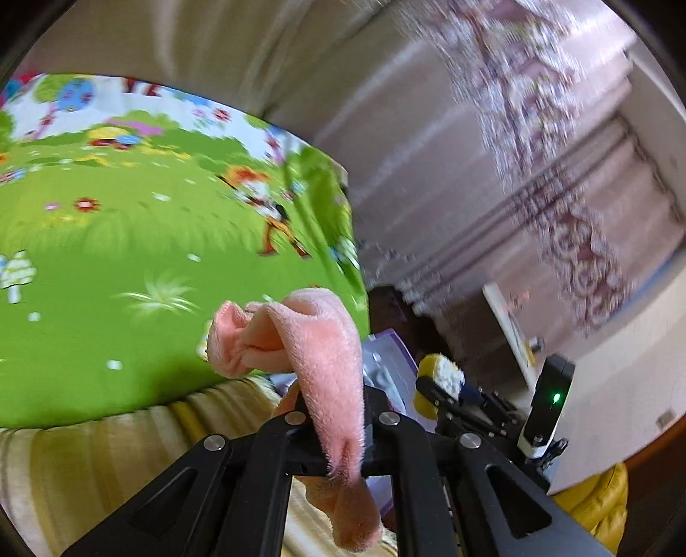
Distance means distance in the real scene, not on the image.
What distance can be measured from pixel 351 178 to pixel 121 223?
677 millimetres

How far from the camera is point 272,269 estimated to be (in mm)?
408

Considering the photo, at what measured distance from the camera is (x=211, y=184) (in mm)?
411

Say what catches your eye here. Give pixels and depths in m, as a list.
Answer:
- pink fluffy cloth [317,347]: 0.085 m

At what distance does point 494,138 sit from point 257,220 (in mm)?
858

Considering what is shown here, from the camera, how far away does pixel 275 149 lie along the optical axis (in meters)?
0.601

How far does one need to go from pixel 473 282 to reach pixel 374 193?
3.895ft

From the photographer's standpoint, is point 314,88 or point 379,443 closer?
point 379,443

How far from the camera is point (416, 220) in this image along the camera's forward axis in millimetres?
1045

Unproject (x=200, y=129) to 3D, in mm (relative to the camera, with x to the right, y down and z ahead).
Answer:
(-319, -386, 461)

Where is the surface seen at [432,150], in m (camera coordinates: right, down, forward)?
(0.306, -0.468, 0.718)

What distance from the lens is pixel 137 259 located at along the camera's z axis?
0.252m

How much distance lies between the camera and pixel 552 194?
3.837 ft

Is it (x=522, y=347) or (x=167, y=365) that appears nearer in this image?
(x=167, y=365)

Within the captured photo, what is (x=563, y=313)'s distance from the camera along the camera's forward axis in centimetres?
131.5

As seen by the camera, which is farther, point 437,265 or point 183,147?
point 437,265

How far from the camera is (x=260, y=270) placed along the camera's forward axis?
39.0cm

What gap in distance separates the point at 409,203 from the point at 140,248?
904mm
